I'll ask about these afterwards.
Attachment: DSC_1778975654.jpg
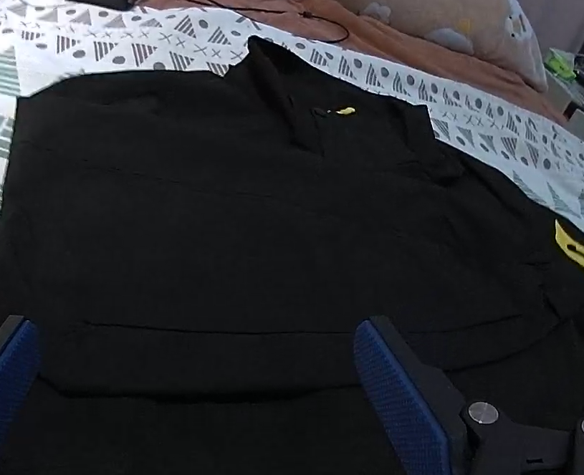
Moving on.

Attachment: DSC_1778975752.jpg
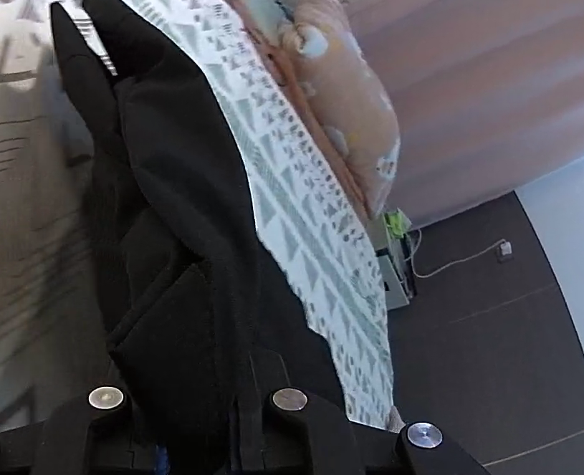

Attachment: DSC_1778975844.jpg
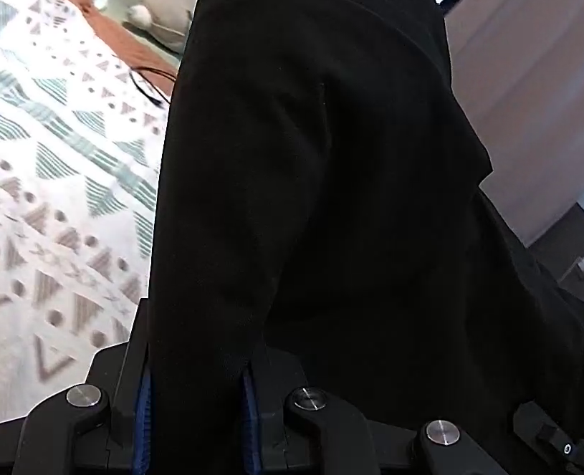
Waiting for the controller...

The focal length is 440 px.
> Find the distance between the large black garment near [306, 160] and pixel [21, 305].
13.5 in
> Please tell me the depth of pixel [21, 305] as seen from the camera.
13.0 in
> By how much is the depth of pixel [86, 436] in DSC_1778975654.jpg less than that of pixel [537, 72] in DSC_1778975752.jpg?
61.3 in
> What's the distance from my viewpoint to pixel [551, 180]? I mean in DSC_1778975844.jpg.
77.2 in
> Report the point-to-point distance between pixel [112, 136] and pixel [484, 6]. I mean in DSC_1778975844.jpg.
60.5 in
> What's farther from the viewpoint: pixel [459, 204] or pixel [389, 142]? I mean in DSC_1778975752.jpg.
Pixel [459, 204]
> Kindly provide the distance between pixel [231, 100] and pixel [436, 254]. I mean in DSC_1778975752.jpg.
71.9 in
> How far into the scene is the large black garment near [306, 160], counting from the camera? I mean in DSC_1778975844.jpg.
3.6 in
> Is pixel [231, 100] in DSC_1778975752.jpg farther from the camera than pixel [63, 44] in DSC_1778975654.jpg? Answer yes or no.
Yes
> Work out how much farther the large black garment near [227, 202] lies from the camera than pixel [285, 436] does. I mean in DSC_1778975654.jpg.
3.5 in
